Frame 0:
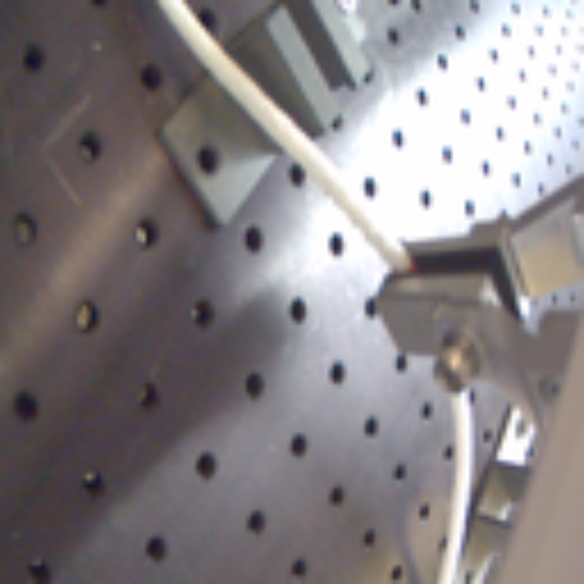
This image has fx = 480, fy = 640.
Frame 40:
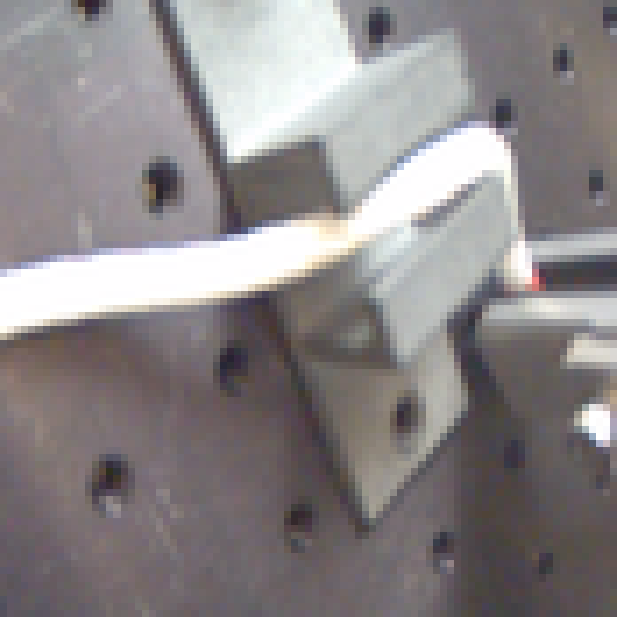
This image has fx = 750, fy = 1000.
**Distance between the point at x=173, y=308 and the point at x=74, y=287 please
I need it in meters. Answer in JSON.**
{"estimate_m": 0.019}

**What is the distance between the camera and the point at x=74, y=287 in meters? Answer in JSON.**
{"estimate_m": 0.097}

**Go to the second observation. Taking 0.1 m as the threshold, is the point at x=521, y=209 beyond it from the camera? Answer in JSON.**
{"estimate": true}

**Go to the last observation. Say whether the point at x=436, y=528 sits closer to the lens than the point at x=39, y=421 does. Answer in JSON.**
{"estimate": false}

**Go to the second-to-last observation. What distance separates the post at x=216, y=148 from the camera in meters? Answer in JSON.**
{"estimate_m": 0.137}

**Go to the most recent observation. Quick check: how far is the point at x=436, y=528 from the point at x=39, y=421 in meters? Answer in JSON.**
{"estimate_m": 0.078}

